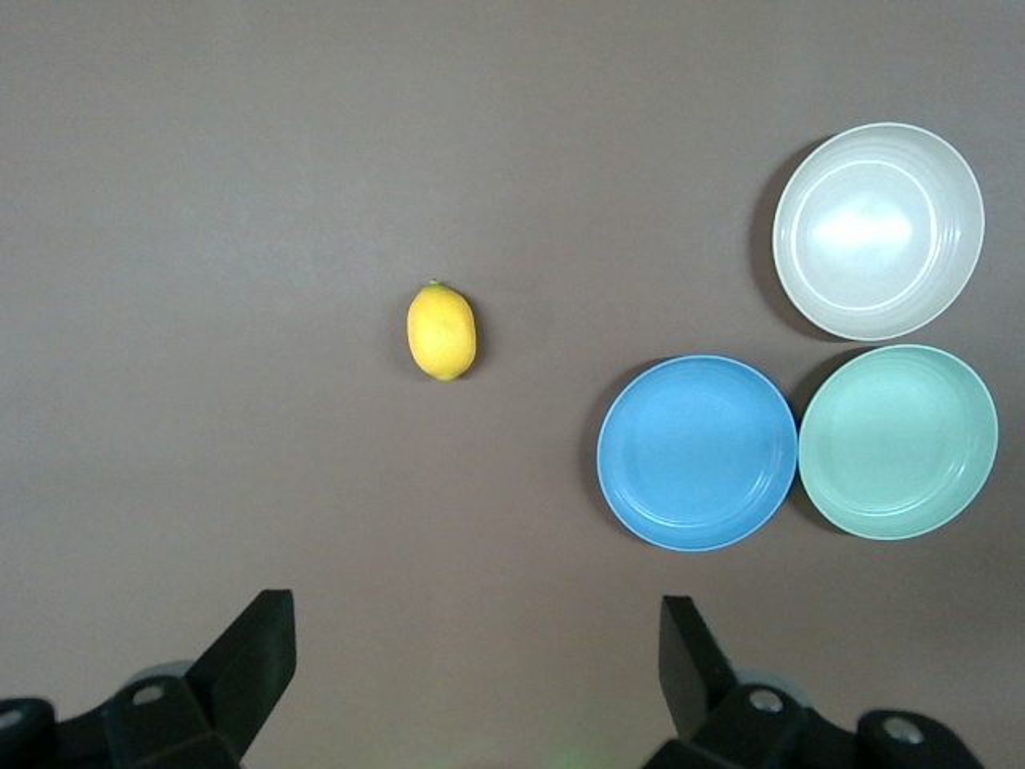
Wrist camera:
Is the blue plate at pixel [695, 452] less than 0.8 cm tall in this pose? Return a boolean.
False
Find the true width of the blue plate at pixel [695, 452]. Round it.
About 20 cm.
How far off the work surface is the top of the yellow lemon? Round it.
About 6 cm.
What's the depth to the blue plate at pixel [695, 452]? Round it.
About 63 cm.
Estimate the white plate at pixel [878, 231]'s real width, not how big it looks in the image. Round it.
About 20 cm.
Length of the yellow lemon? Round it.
About 9 cm.
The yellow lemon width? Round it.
About 6 cm.
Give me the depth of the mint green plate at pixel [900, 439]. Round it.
About 62 cm.
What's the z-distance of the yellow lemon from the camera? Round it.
About 55 cm.
